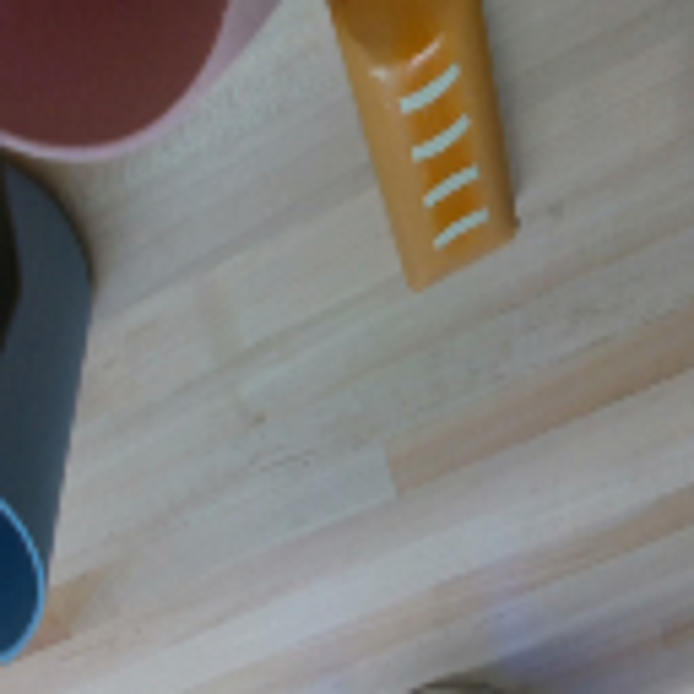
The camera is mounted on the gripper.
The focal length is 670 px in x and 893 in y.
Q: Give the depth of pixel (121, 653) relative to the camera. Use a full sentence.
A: The depth at pixel (121, 653) is 16.1 inches.
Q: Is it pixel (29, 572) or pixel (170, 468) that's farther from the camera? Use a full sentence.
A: Of pixel (29, 572) and pixel (170, 468), the one sitting further away is pixel (170, 468).
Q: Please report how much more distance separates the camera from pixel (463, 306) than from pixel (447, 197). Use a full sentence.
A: Pixel (463, 306) is farther from the camera than pixel (447, 197) by 2.5 inches.
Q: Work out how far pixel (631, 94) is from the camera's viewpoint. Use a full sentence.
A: The distance from the camera to pixel (631, 94) is 10.6 inches.
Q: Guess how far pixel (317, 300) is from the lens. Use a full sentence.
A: Along the camera's viewing axis, pixel (317, 300) is 11.7 inches out.
